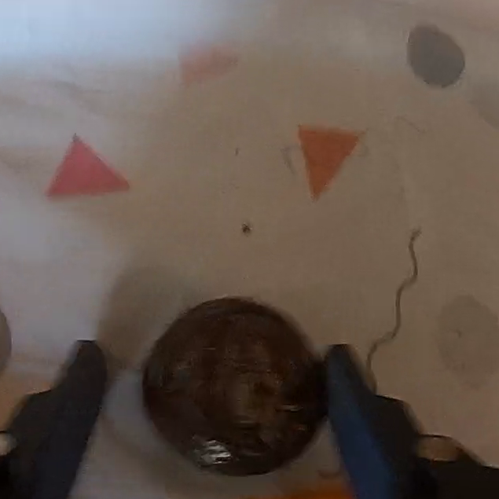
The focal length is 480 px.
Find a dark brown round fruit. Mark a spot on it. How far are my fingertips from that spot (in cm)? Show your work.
Where the fingertips would meet: at (210, 351), depth ≈ 13.1 cm
Dark brown round fruit: at (230, 382), depth ≈ 10.2 cm
Forward = object depth - fingertip depth = 10.2 - 13.1 = -2.9 cm
Right of the fingertips ≈ 0.4 cm
Down from the fingertips ≈ 0.0 cm
Distance = √(forward² + right² + down²) = √((-2.9)² + 0.4² + 0.0²) = 2.9 cm
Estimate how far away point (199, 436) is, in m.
0.100
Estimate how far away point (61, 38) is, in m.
0.165
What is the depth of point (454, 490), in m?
0.063
